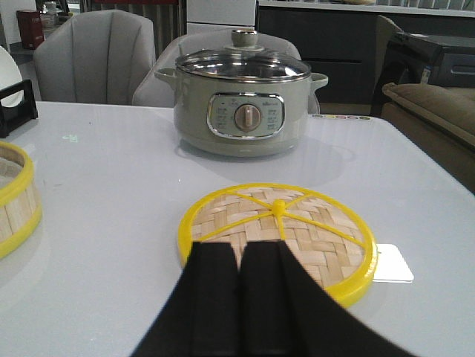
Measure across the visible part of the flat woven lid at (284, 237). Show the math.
Actual size ≈ 21.7 cm
Edge pixels: (186, 213), (377, 261)
Apparent size = √((377 - 186)² + (261 - 213)²) = 197 px
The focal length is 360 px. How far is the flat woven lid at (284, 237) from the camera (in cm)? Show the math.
Distance from the camera = focal length · actual size / apparent size = 360 · 21.7 / 197 = 39.7 cm
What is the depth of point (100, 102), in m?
1.531
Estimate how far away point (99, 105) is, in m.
0.858
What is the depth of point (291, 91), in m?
0.587
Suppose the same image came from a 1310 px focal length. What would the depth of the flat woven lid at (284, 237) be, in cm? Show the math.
Distance from the camera = focal length · actual size / apparent size = 1310 · 21.7 / 197 = 144.3 cm
